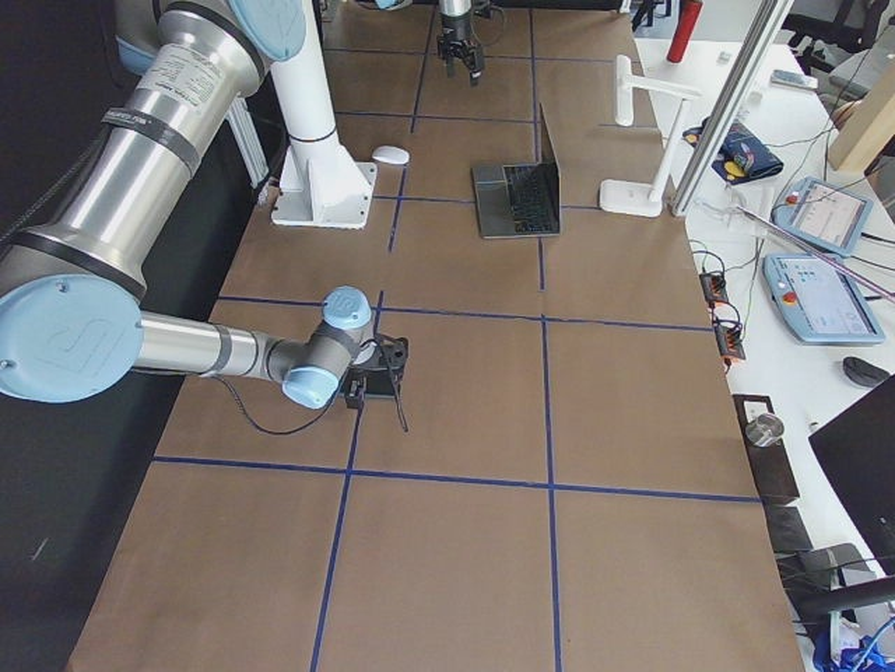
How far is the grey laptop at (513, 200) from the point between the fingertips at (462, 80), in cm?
34.5
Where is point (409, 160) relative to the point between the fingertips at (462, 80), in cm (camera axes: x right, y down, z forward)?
-15.5, 14.8, 19.5
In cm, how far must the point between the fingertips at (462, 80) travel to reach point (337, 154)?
38.5
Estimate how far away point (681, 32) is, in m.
2.045
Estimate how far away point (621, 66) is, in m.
1.250
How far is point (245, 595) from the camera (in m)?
0.898
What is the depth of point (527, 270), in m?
1.324
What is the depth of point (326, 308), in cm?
82.6
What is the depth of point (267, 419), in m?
1.090
